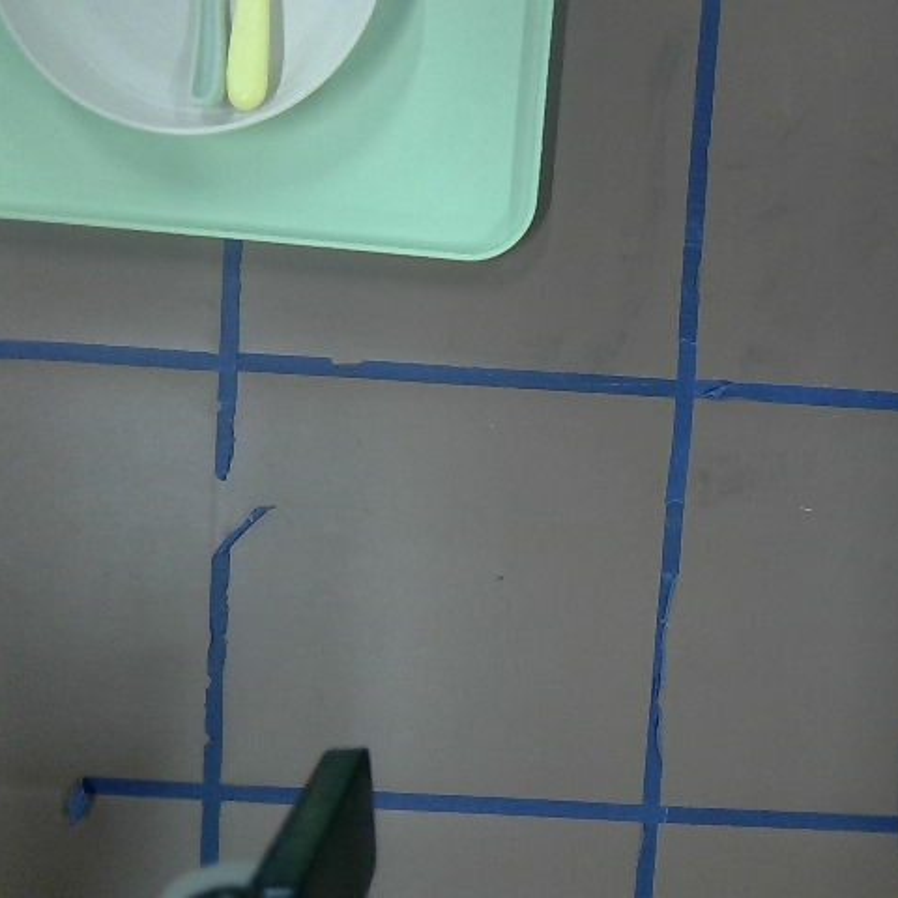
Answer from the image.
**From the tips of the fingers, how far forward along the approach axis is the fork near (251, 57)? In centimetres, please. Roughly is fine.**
approx. 30 cm

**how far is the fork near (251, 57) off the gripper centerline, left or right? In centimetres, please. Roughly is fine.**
left 18 cm

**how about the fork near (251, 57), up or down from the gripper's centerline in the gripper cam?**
up

